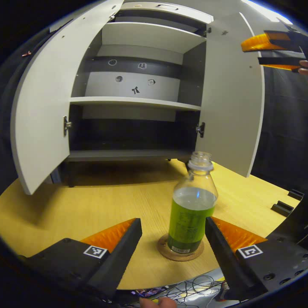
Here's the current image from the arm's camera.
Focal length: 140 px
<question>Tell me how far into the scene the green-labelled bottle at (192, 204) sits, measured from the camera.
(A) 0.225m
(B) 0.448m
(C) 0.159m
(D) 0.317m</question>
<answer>(C) 0.159m</answer>
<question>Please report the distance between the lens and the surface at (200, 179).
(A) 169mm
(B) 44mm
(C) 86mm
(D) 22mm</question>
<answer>(A) 169mm</answer>
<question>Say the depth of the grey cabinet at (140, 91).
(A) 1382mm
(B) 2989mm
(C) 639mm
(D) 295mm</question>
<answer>(C) 639mm</answer>
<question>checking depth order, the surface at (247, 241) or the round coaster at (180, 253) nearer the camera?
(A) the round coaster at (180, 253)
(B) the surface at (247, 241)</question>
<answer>(B) the surface at (247, 241)</answer>
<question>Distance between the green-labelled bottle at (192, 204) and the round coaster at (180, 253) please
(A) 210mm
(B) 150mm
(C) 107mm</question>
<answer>(B) 150mm</answer>
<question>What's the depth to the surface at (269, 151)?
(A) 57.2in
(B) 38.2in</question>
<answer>(B) 38.2in</answer>
